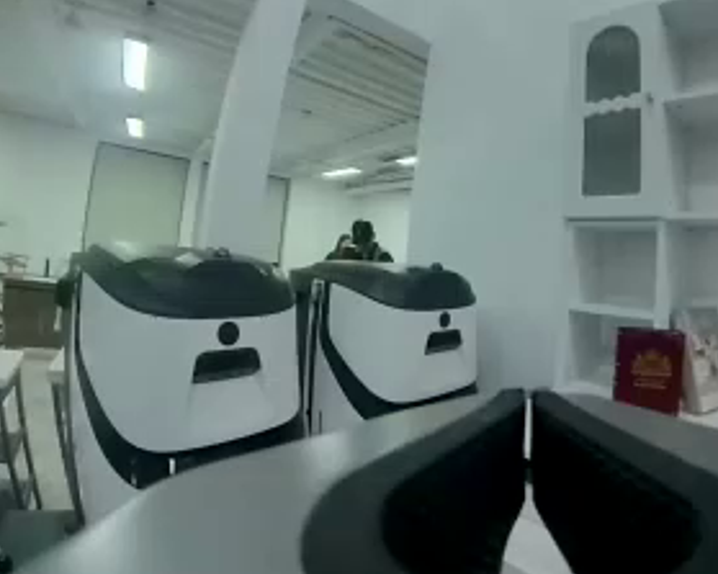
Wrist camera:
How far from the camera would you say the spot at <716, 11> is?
58.0 cm.
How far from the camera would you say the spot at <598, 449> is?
7.3 cm.
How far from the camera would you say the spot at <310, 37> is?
240.0 cm.
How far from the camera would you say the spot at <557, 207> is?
129.7 cm.
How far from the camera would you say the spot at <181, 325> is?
91.5 cm.
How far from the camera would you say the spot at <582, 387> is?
102.8 cm.
